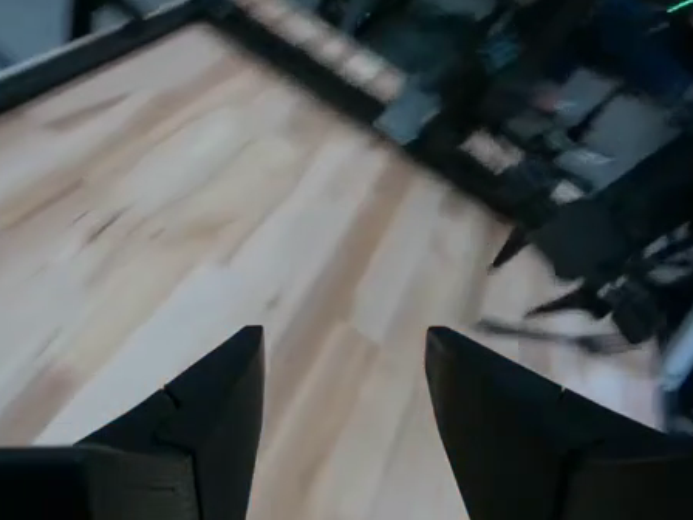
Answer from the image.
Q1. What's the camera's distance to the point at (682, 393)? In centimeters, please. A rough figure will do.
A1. Roughly 74 cm from the viewpoint.

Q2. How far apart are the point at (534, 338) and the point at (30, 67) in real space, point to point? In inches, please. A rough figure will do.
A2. roughly 23 in

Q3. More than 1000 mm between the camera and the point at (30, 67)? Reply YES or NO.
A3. NO.

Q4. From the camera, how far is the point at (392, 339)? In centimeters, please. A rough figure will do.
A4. It's about 47 cm away.

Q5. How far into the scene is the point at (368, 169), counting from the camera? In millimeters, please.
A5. 619 mm, roughly.

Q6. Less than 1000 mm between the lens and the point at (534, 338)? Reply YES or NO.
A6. YES.

